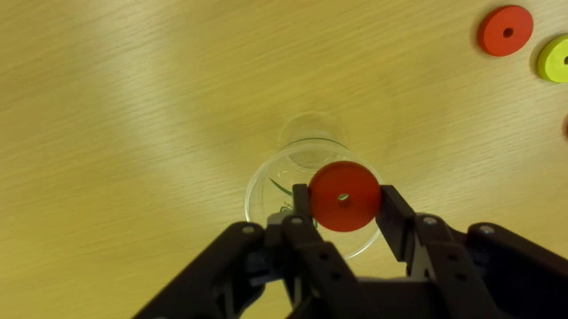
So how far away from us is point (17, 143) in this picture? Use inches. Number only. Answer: 13.0
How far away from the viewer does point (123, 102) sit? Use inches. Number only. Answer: 11.9
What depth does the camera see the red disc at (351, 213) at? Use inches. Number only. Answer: 6.4
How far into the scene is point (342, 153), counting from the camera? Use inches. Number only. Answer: 11.5
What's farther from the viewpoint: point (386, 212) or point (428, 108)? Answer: point (428, 108)
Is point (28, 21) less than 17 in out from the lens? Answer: Yes.
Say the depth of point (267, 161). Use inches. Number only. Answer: 12.0
